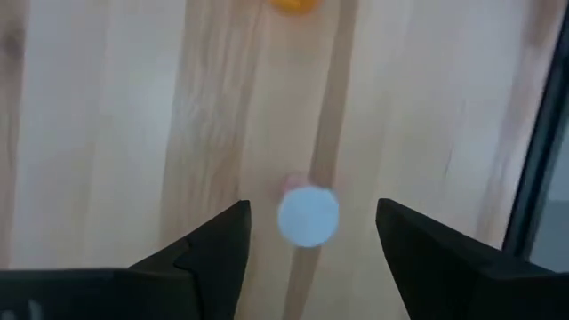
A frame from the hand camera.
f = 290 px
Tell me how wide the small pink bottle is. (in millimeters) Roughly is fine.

26 millimeters.

